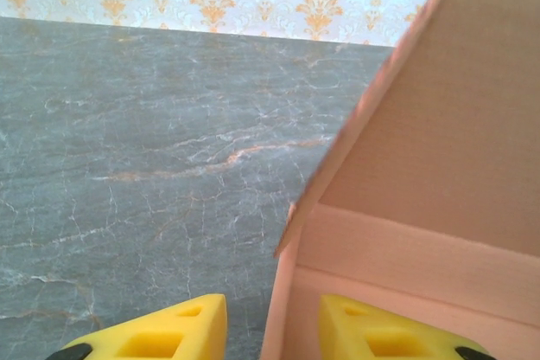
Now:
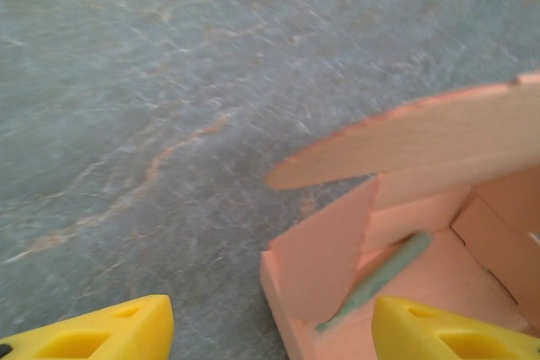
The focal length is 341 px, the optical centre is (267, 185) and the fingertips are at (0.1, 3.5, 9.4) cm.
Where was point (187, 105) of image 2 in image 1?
[293, 122]
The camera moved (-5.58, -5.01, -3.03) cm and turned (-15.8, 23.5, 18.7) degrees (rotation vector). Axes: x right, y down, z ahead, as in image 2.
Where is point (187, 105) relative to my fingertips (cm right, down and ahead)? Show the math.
In image 1: (293, 122)
Lens distortion: small
Corrected for the turn = (293, 122) rotated by (15.8, -23.5, -18.7) degrees = (102, 28)
Disparity in x = 102 − 187 = -85 px
Pixels from centre = 102 − 267 = -165 px
Depth = (focal length × move right − pixels from centre × move ahead) ÷ disparity = (341 × (-5.58) − (-165) × (-3.03)) ÷ (-85) = (-1902.78 − 499.95) ÷ (-85) = -2402.73 ÷ (-85) = 28.3 cm
Right of the camera = (x − centre x) × depth ÷ focal length = (187 − 267) × 28.3 ÷ 341 = -6.6 cm
Down from the camera = (y − centre y) × depth ÷ focal length = (105 − 185) × 28.3 ÷ 341 = -6.6 cm
Offset = (right, down, depth) − fingertips = (-6.6, -6.6, 28.3) − (0.1, 3.5, 9.4) = (-6.7, -10.1, 18.9) cm
Between the fingers? no
